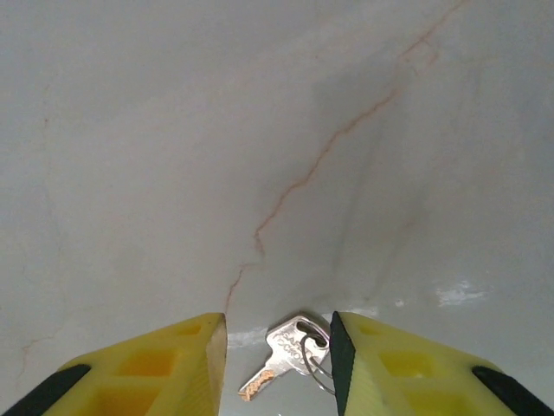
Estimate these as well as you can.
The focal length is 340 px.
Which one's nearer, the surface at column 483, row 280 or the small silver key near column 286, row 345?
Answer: The surface at column 483, row 280.
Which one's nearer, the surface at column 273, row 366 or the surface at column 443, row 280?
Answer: The surface at column 443, row 280.
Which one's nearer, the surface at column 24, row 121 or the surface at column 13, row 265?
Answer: The surface at column 24, row 121.
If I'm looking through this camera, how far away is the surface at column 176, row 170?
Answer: 124 mm.
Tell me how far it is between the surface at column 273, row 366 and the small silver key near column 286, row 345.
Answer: 12 mm.
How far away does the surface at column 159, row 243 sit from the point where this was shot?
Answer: 134 mm.
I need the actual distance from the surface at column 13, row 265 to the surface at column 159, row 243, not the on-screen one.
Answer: 79 mm.
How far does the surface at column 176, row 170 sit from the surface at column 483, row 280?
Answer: 112 mm.
